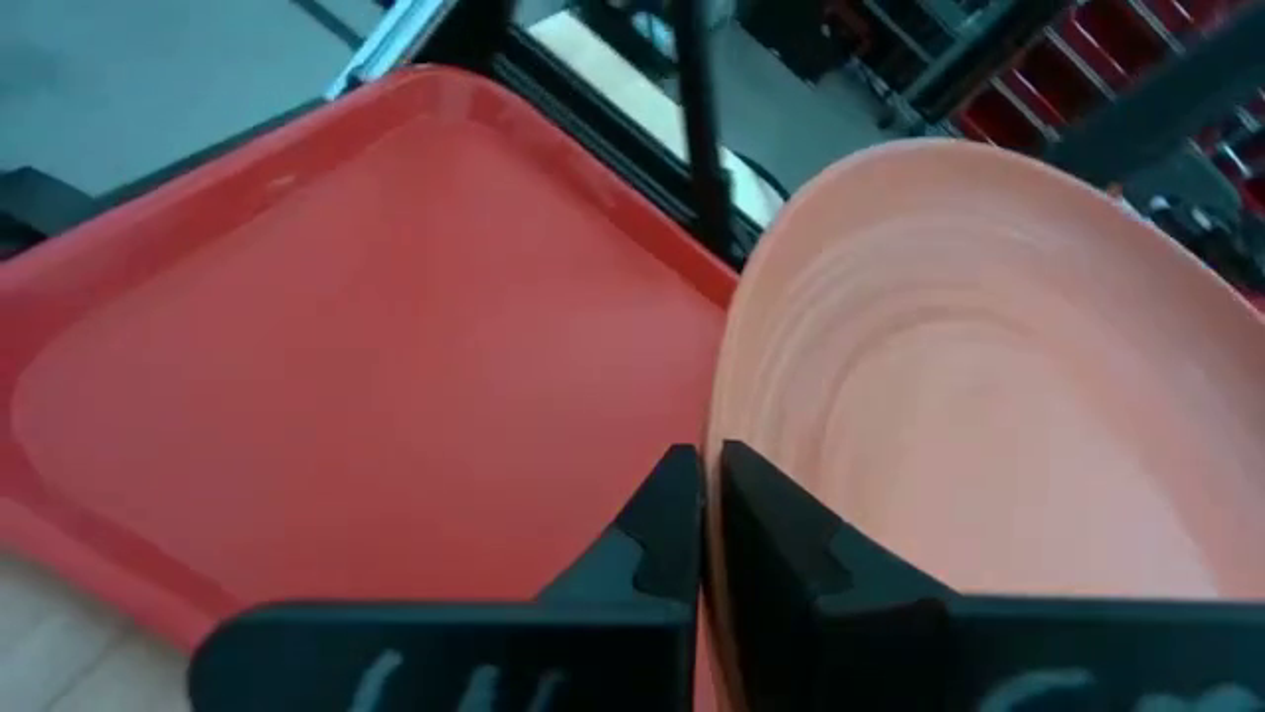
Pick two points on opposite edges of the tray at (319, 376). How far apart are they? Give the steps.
True size: about 34.6 cm
Edges: (17, 550), (679, 226)
Size in pixels = sqrt((679 - 17)^2 + (550 - 226)^2) = 737 px
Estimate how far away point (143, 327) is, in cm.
23.6
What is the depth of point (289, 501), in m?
0.233
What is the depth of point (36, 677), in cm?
17.7
